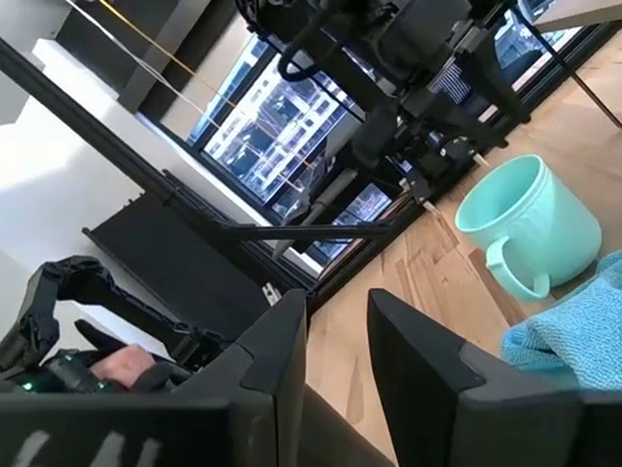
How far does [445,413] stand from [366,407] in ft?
1.427

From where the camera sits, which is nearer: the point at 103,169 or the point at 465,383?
the point at 465,383

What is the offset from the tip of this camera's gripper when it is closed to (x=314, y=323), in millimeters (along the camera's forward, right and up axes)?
(678, -2, -150)

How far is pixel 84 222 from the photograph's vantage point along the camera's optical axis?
3.404 m

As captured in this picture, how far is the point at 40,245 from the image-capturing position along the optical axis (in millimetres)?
3040

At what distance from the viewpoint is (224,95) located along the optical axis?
11.569 ft

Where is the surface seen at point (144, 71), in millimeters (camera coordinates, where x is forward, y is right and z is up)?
(3484, -1402, 1357)

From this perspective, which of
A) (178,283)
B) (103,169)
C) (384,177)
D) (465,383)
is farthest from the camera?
(103,169)

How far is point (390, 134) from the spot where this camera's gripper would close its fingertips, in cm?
28.5

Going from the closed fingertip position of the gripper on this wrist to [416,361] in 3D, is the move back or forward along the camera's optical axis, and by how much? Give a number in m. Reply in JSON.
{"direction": "back", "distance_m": 0.037}

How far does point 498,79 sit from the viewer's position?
0.360 metres

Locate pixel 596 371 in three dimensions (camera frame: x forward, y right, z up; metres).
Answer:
(0.212, 0.143, -0.069)

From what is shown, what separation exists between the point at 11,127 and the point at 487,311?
14.019 feet

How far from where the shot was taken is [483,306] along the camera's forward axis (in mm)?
425

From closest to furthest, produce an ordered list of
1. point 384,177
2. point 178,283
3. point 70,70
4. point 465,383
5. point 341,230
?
point 465,383, point 341,230, point 384,177, point 178,283, point 70,70

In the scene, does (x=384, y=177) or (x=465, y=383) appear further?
(x=384, y=177)

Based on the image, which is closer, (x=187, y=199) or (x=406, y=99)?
(x=406, y=99)

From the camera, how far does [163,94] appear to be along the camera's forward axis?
138.87 inches

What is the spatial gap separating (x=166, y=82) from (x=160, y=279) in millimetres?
1657

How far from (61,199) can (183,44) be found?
162.5 centimetres

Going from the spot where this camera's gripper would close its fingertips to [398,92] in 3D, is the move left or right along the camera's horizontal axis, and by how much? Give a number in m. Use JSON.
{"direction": "right", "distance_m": 0.066}

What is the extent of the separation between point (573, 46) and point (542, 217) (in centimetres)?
49.8

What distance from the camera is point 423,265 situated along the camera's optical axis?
1.957 feet

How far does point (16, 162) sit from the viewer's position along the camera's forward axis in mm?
3347

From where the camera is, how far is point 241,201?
3676 millimetres

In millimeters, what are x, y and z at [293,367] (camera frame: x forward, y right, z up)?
(73, -3, -23)

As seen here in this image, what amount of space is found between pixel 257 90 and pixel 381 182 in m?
2.624
